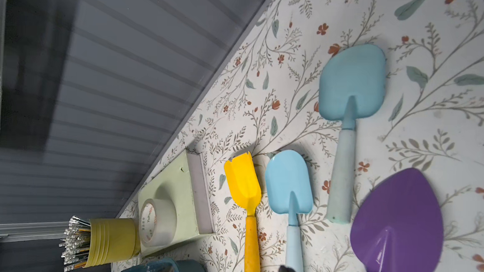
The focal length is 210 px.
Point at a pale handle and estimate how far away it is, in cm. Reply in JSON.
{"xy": [341, 179], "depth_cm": 24.4}
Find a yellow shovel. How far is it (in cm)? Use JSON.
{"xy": [242, 179], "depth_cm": 37.3}
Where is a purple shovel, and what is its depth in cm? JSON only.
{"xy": [398, 222], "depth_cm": 19.9}
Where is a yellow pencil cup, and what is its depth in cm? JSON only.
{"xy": [115, 245], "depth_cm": 55.1}
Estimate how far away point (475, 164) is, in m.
0.184
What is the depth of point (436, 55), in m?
0.213
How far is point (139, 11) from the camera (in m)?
0.387
